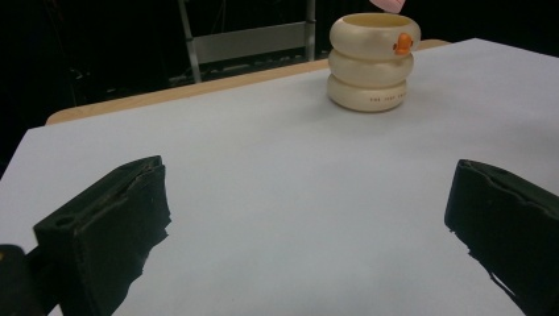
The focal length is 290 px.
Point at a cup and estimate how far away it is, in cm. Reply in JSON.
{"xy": [375, 38], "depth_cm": 29.9}
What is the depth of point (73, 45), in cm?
156.1
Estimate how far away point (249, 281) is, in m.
0.18
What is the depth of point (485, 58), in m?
0.50
